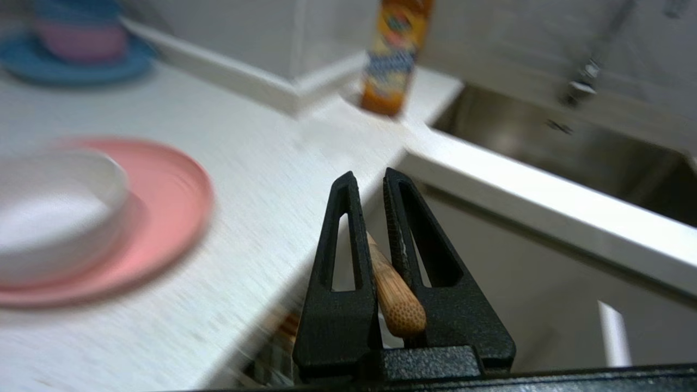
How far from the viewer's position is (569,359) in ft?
1.977

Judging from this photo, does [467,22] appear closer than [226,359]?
No

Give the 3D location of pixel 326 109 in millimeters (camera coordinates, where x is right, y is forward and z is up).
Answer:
(-32, 581, 147)

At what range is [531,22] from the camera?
0.871 m

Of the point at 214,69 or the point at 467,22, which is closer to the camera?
the point at 214,69

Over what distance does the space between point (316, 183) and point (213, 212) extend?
12.0cm

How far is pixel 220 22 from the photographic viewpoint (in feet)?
1.725

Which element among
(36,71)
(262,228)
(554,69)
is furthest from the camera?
(554,69)

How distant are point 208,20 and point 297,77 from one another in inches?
6.49

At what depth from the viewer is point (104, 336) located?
0.232 meters

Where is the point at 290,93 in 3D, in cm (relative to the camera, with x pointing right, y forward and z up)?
(-8.1, 51.4, 15.3)

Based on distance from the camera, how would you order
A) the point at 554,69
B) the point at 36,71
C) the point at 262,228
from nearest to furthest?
the point at 262,228, the point at 36,71, the point at 554,69

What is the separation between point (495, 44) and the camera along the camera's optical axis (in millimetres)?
931

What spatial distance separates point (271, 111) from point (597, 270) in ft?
1.729

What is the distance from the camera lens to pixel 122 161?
0.356 m

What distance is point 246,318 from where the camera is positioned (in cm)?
25.6

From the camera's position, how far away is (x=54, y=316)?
0.237 meters

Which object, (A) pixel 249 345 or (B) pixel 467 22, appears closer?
(A) pixel 249 345

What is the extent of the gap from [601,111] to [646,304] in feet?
1.964

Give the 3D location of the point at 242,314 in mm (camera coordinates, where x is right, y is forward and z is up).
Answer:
(-76, 259, -84)

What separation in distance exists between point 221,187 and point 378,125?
29.2 centimetres

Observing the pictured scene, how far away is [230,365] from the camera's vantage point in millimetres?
237

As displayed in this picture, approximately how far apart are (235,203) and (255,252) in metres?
0.071
